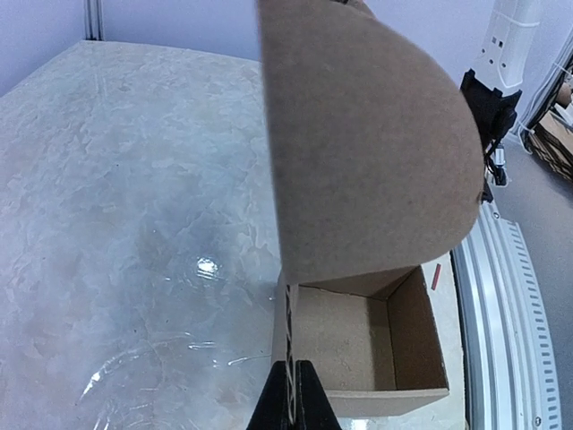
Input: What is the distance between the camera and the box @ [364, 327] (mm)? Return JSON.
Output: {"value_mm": 246}
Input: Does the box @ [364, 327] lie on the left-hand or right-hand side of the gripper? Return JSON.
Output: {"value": "right"}
